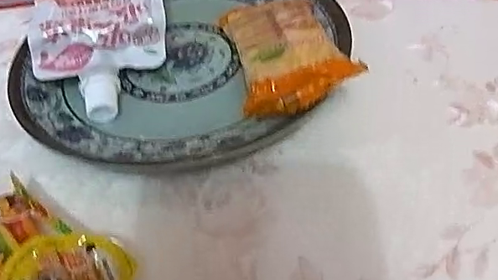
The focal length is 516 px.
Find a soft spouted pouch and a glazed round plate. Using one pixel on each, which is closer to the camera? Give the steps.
Soft spouted pouch: pixel (96, 33), depth ≈ 24.6 cm
Glazed round plate: pixel (168, 151), depth ≈ 21.7 cm
Depths: 21.7 < 24.6
Answer: glazed round plate
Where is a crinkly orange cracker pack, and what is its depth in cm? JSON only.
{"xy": [286, 55], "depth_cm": 20.1}
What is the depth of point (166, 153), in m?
0.215
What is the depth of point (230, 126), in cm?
22.5
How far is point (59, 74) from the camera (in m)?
0.247
